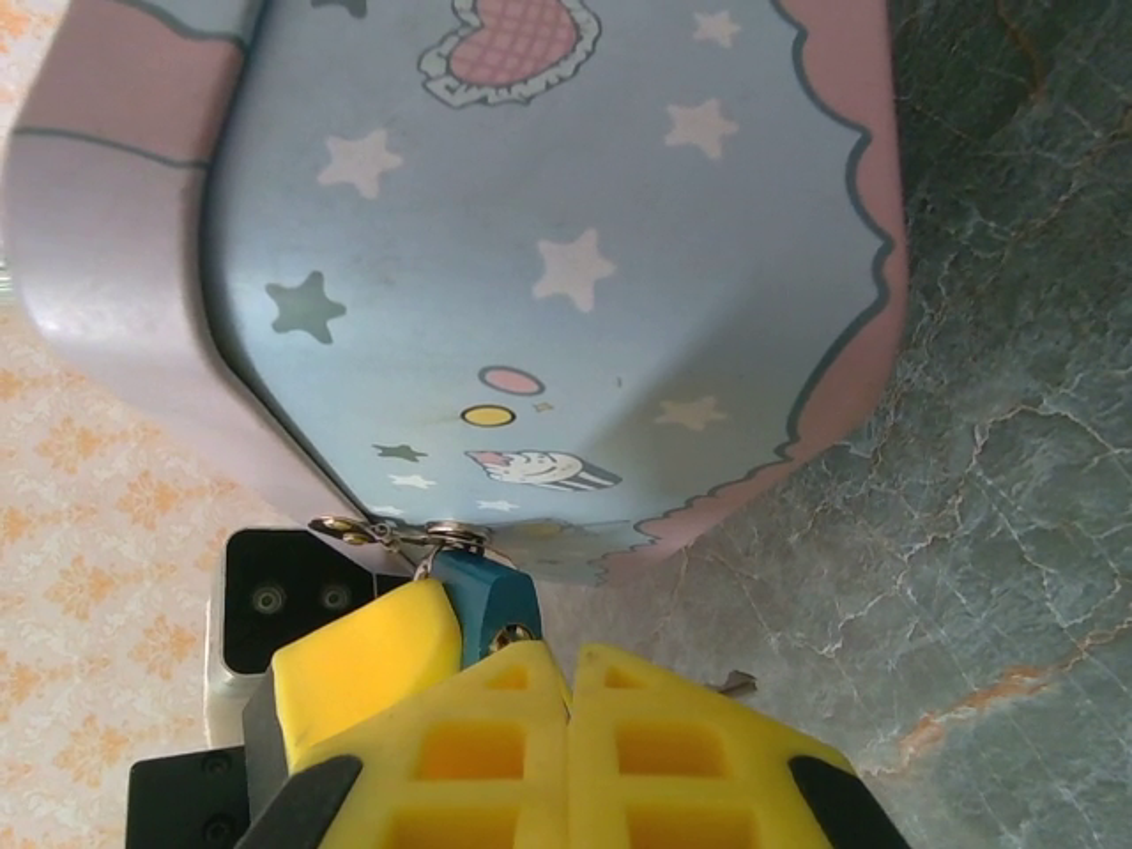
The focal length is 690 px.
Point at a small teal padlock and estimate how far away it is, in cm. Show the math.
Location: (481, 598)
Edge pixels: (454, 609), (533, 583)
Size in the image = √((533 − 454)² + (609 − 583)²) = 83 px
Actual size ≈ 1.4 cm
Depth = focal length × actual size / size in the image = 690 × 1.4 / 83 = 11.6 cm
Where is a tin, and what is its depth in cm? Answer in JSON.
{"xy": [566, 266], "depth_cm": 5.7}
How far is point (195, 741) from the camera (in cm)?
61.9
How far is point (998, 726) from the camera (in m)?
0.144
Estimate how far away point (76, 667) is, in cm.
61.3
